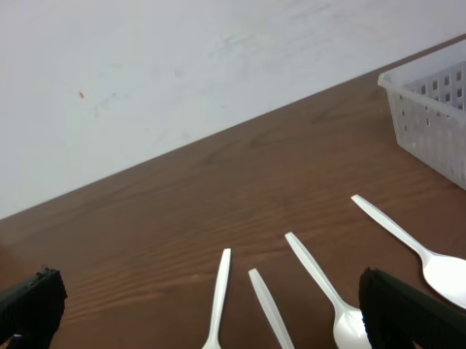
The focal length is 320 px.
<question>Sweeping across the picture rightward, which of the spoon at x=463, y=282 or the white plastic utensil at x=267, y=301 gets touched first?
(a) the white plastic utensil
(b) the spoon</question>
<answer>a</answer>
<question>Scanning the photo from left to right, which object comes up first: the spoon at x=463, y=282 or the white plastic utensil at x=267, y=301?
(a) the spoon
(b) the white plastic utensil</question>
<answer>b</answer>
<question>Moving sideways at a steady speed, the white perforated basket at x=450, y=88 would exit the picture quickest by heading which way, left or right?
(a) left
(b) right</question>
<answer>b</answer>
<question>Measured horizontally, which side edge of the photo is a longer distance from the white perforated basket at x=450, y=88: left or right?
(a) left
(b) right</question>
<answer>a</answer>
